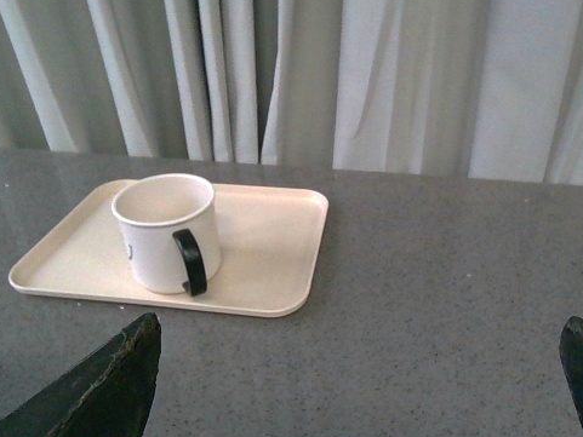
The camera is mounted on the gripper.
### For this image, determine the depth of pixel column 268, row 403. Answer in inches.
14.5 inches.

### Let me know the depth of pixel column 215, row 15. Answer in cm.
The depth is 61.4 centimeters.

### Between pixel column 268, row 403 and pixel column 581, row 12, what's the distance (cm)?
Around 51.3 centimeters.

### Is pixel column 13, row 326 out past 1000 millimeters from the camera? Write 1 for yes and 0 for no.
0

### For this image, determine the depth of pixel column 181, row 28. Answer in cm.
That's 63.3 centimeters.

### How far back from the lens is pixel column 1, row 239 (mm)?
Roughly 587 millimeters.

